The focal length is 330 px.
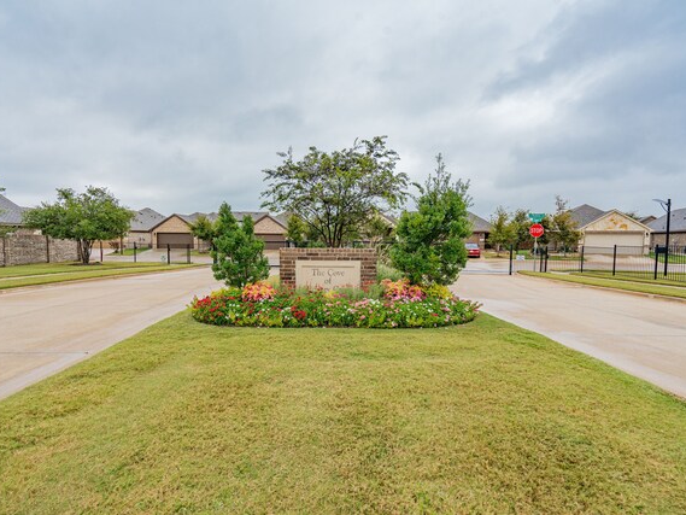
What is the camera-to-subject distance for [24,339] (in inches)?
210

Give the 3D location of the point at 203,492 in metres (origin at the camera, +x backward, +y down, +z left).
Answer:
(-2.04, 1.46, 0.87)

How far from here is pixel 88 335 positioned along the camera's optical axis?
565 centimetres

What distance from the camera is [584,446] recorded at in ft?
8.27

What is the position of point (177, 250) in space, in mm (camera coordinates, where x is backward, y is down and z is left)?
(-44037, -978, 22252)

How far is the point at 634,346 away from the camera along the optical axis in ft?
17.6

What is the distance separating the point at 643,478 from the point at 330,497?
204cm

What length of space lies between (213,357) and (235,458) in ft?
7.43

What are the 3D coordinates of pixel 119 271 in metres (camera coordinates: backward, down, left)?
(-16.79, 0.74, 11.50)

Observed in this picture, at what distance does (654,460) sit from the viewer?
7.85 feet

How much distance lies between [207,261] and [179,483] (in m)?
32.2

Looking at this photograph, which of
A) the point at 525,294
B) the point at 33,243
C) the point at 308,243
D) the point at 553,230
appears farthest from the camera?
the point at 553,230

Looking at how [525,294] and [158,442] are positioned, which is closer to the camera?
[158,442]

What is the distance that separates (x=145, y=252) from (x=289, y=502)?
4689 cm

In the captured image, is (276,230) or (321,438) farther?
(276,230)

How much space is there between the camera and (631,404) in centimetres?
322

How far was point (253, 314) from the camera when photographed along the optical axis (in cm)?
642

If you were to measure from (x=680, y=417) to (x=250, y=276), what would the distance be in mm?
7325

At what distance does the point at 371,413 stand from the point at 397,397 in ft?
1.35

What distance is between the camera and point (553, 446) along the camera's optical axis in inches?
98.8

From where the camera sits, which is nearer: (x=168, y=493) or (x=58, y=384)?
(x=168, y=493)

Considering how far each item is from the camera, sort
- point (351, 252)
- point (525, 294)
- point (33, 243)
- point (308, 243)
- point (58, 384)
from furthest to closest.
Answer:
1. point (33, 243)
2. point (308, 243)
3. point (525, 294)
4. point (351, 252)
5. point (58, 384)

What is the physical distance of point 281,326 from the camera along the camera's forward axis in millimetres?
6188
